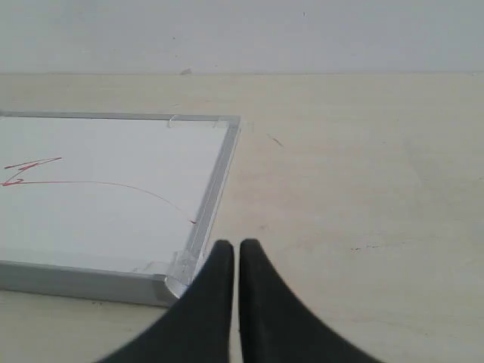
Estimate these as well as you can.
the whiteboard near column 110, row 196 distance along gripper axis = 264mm
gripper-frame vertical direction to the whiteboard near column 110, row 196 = down
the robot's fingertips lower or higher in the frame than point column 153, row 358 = higher
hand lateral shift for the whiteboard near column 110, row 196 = 136mm to the left
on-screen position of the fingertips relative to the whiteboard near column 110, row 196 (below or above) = below
